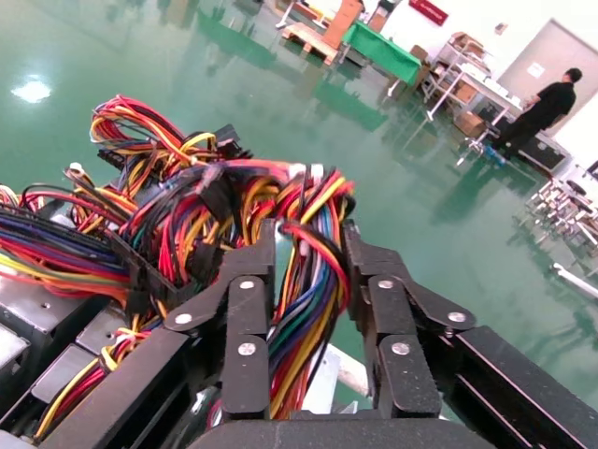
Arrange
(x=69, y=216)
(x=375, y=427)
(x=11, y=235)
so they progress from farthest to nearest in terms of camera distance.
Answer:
(x=69, y=216) → (x=11, y=235) → (x=375, y=427)

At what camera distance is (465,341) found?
0.094 metres

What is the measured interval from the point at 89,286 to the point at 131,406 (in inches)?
5.51

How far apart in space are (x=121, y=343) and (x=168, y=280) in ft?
0.110

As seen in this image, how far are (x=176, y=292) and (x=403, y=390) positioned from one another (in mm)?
129

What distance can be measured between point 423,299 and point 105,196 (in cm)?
17.9

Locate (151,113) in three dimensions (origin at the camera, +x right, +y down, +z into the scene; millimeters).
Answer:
(-115, -86, 312)

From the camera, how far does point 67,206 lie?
0.255 m

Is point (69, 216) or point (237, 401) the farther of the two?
point (69, 216)

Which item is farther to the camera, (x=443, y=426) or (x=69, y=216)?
(x=69, y=216)

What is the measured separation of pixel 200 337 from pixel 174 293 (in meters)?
0.092

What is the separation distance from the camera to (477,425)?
92 mm

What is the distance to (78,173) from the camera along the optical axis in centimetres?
22.8

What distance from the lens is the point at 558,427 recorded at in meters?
0.074

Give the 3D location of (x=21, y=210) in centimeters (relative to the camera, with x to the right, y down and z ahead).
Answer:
(-14.0, -0.7, 19.7)

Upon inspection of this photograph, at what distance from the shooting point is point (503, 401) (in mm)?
86

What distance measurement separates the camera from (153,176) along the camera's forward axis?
0.334 meters

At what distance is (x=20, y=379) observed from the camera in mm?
211

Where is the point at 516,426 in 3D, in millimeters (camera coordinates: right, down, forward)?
(44, 40, 83)

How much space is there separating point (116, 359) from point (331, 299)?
95mm

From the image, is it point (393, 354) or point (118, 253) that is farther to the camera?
point (118, 253)

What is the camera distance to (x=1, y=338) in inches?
8.03

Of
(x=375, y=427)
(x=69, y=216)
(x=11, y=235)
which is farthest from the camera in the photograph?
(x=69, y=216)
